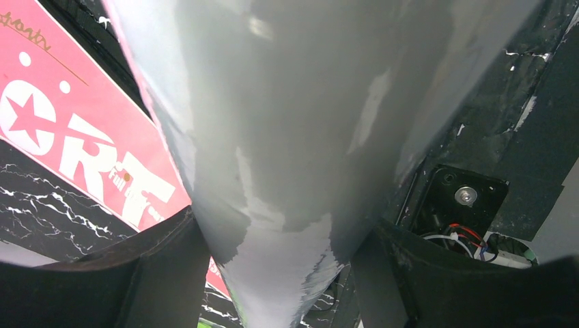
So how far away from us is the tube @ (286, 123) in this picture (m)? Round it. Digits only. 0.05
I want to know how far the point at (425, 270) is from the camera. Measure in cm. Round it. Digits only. 6
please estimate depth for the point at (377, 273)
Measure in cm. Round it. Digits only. 10
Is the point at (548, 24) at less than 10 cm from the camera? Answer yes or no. no
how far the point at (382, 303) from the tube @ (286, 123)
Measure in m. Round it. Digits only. 0.07
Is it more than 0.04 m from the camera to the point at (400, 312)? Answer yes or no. yes
